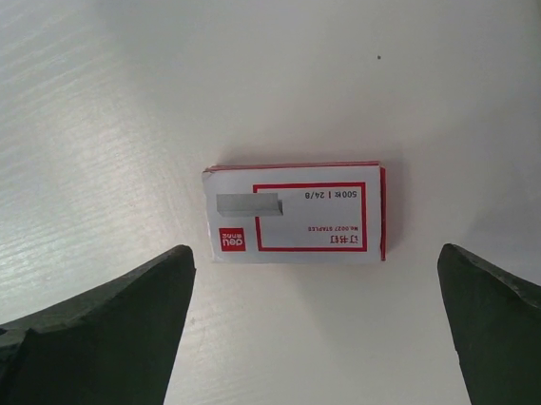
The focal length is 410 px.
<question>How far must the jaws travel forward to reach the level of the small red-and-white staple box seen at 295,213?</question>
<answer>1.5 centimeters</answer>
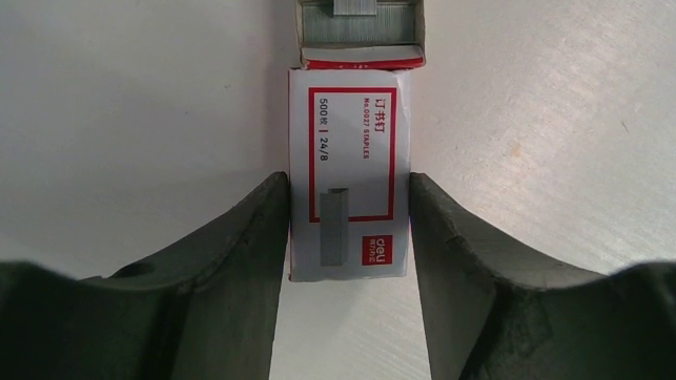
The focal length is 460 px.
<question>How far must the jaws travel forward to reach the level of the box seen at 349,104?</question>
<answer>1.1 centimeters</answer>
